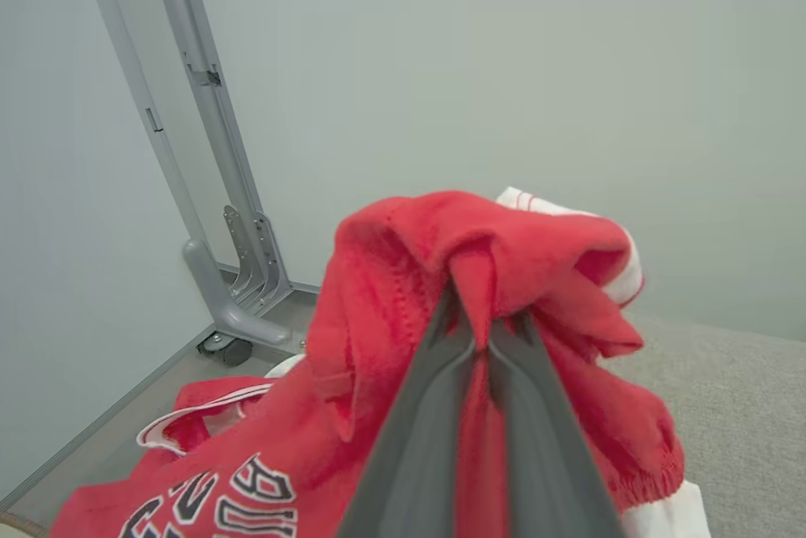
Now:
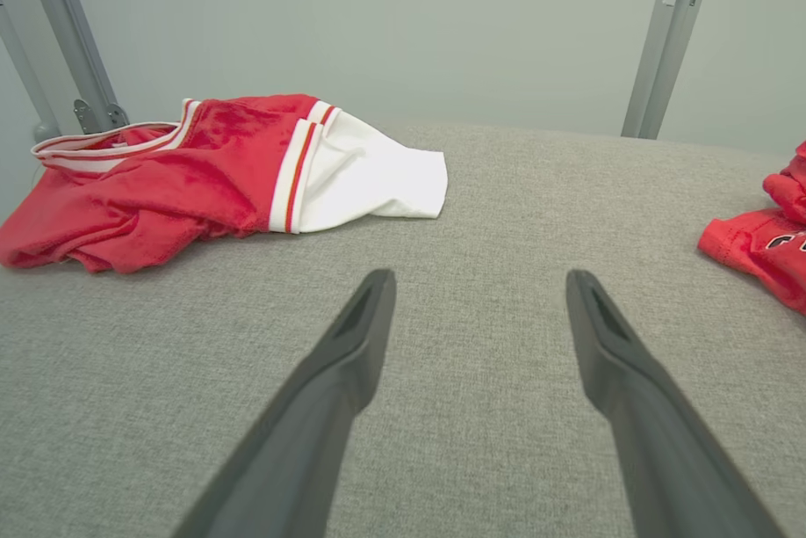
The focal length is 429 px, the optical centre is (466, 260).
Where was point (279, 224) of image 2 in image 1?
out of view
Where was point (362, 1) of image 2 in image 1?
[522, 127]
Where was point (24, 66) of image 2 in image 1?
[178, 181]
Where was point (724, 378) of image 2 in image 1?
out of view
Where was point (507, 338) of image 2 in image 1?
out of view
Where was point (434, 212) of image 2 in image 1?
out of view
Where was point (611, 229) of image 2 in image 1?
out of view
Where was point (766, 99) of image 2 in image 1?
out of view
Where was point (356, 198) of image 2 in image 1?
out of view
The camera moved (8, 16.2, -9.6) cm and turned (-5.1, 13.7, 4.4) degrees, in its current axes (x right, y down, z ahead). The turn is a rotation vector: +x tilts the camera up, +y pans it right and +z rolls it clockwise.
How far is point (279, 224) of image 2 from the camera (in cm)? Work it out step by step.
Same point in image 1: out of view, so can't triangulate
Depth by eye ≈ 24.9 cm
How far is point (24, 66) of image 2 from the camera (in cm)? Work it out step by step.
Same point in image 1: (178, 181)
Lens distortion: too large to triangulate
Depth by eye ≈ 60.7 cm
